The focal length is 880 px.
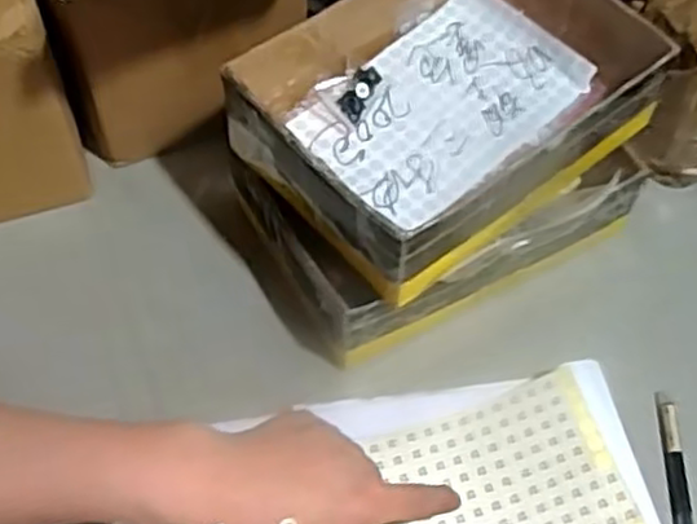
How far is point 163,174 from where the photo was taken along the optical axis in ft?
2.277

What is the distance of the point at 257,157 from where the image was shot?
573mm

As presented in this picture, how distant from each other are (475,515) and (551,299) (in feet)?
0.565

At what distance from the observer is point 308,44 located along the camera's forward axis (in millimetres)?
586

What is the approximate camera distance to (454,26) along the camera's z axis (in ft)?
2.107

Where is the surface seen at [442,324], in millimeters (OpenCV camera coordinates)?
(68, 44, 625)

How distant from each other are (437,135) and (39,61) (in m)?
0.256

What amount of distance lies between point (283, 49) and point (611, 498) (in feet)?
1.144

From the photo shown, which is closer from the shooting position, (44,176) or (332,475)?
(332,475)

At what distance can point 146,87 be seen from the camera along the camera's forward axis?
24.37 inches

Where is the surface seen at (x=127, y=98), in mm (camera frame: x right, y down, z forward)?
(-151, -112, 620)

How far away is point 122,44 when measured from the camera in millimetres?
589

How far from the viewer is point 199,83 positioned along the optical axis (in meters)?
0.633

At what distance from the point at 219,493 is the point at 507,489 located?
0.662 feet

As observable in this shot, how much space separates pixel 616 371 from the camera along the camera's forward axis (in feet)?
1.961

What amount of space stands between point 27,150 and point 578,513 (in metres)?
0.428

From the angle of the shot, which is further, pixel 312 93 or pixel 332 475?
pixel 312 93

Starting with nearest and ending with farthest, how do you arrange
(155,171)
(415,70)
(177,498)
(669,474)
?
(177,498) < (669,474) < (415,70) < (155,171)

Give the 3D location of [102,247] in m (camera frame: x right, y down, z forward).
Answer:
(-0.178, -0.010, 0.658)

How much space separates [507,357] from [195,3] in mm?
315

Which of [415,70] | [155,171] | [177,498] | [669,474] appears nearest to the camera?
[177,498]

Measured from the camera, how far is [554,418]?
1.828 feet
